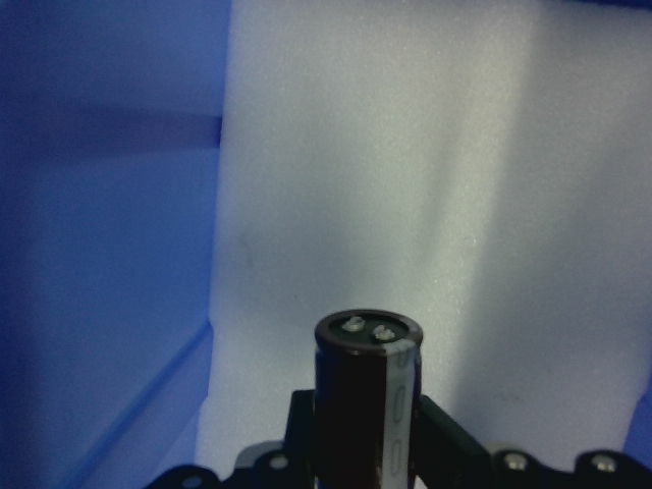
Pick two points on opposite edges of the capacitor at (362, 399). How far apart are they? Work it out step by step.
Actual size ~ 2.8 cm
Edge pixels: (315, 399), (418, 399)
Size in pixels = 418 - 315 = 103 px
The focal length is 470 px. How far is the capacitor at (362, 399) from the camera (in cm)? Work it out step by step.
Depth = focal length * actual size / size in pixels = 470 * 2.8 / 103 = 12.8 cm
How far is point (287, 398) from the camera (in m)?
0.218
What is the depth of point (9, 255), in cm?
8.9
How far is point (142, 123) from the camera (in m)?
0.131
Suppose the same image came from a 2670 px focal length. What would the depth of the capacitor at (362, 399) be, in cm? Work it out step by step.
Depth = focal length * actual size / size in pixels = 2670 * 2.8 / 103 = 72.6 cm
